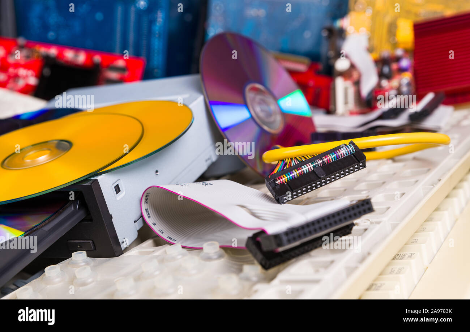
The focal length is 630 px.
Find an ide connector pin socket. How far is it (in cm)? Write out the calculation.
Location: (315, 172)
Edge pixels: (269, 190), (362, 153)
Apparent span = √((362 - 269)² + (190 - 153)²) = 100 px
Real span ≈ 5.3 cm
Distance from the camera = focal length · real span / apparent span = 630 · 5.3 / 100 = 33.4 cm
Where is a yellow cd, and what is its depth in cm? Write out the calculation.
Location: (153, 125)
Edge pixels: (70, 115), (192, 114)
Apparent span = √((192 - 70)² + (115 - 114)²) = 122 px
Real span ≈ 7.3 cm
Distance from the camera = focal length · real span / apparent span = 630 · 7.3 / 122 = 37.7 cm
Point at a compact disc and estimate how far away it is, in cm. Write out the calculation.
Location: (252, 98)
Edge pixels: (216, 35), (282, 145)
Apparent span = √((282 - 216)² + (145 - 35)²) = 128 px
Real span ≈ 9.1 cm
Distance from the camera = focal length · real span / apparent span = 630 · 9.1 / 128 = 44.8 cm
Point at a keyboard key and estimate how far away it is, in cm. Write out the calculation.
Location: (384, 291)
Edge pixels: (362, 293), (402, 290)
Apparent span = √((402 - 362)² + (293 - 290)²) = 40 px
Real span ≈ 1.8 cm
Distance from the camera = focal length · real span / apparent span = 630 · 1.8 / 40 = 28.4 cm
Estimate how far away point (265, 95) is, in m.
0.460
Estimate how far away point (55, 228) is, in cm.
31.2
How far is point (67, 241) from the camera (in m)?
0.334
